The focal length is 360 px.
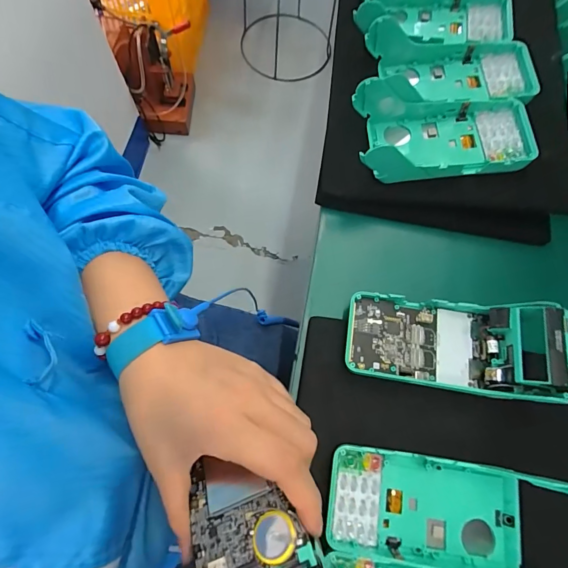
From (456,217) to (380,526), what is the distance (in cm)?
29.3

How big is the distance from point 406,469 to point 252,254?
903mm

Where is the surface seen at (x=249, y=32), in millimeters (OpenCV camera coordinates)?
(-145, -1047, 1501)

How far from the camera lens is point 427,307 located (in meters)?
0.34

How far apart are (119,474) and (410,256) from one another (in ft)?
1.11

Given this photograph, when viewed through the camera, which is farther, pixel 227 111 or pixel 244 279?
pixel 227 111

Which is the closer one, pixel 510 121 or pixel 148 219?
pixel 148 219

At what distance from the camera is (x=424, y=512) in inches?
11.44

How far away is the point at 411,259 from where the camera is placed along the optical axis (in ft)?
1.33

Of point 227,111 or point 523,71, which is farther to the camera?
point 227,111

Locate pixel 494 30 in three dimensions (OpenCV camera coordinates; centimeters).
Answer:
(23.9, -28.7, 40.9)

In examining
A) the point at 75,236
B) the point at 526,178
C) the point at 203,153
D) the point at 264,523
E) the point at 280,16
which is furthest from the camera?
the point at 280,16

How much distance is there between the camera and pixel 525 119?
35.8 cm

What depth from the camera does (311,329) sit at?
1.109ft

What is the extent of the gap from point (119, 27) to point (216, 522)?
4.608 ft

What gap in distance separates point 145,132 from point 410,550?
1328 millimetres

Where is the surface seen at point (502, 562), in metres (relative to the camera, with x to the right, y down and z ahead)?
(0.169, 0.215, 0.279)

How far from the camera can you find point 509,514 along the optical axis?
0.29m

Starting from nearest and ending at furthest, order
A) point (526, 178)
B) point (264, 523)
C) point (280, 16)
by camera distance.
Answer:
1. point (264, 523)
2. point (526, 178)
3. point (280, 16)

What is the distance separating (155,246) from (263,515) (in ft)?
0.71

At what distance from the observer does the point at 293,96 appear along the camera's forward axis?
4.635 ft

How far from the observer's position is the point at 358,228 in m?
0.40

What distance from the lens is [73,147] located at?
289 millimetres
